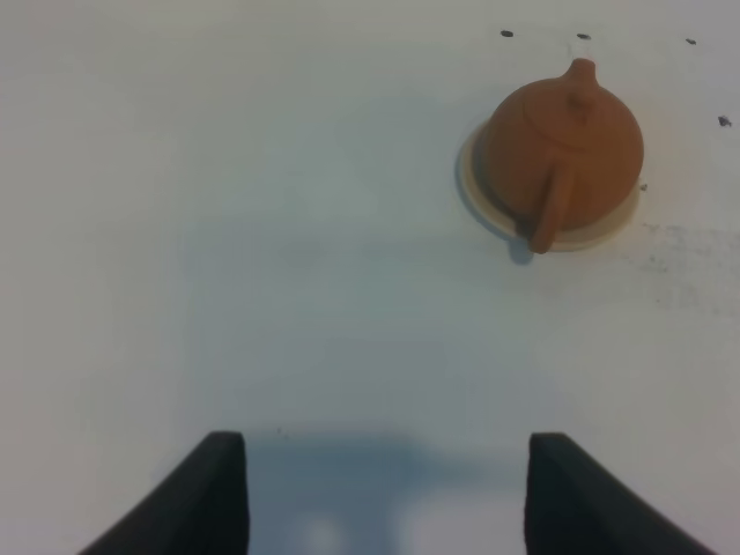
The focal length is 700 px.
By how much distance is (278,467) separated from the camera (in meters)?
0.329

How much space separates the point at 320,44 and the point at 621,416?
0.303m

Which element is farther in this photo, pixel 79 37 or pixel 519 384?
pixel 79 37

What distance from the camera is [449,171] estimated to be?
42.6 cm

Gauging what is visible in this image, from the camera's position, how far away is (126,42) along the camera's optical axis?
0.470 m

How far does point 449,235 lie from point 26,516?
9.92 inches

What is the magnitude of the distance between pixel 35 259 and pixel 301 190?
0.149 meters

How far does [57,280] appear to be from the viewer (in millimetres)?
374

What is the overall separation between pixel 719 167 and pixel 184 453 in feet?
1.160

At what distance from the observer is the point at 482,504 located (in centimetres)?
32.6

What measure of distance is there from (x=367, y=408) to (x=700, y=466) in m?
0.162

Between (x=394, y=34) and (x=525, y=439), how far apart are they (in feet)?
0.952

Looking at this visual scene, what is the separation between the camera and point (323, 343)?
36.3 cm

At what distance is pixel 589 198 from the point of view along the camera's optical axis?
14.97 inches

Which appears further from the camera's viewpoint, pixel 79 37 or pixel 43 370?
pixel 79 37

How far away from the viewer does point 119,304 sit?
369mm

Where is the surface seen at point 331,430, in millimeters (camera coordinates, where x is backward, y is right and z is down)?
(-340, -18, 75)

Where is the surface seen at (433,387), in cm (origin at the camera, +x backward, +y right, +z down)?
(-35.4, 3.2, 5.7)

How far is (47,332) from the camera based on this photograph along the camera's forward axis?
359mm

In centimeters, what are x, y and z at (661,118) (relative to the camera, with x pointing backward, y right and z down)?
(-45.6, 18.8, -10.1)
